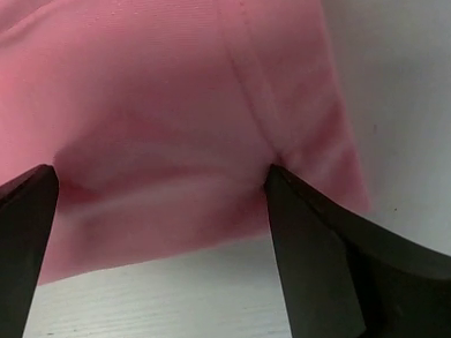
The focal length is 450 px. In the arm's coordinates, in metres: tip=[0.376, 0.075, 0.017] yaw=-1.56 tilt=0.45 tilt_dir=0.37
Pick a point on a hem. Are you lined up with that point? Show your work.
Hem: pixel (258, 51)
Spot straight below the gripper: (161, 177)
Gap right in the image ≈ 0.028 m
Gap up in the image ≈ 0.044 m
Image right, in the arm's axes = (cos(yaw), sin(yaw)) = (cos(-1.56), sin(-1.56)) = (0.011, -1.000)
Image up, in the arm's axes = (-sin(yaw), cos(yaw)) = (1.000, 0.011)
Move = gap right × image right + gap up × image up = 0.028 × (0.011, -1.000) + 0.044 × (1.000, 0.011) = (0.044, -0.028) m
New position = tip + move = (0.376, 0.075) + (0.044, -0.028) = (0.420, 0.047) m
Distance to move = √(0.044² + (-0.028)²) = 0.052 m
Lined up (within 0.02 m)? 0.052 ≥ 0.02, so no
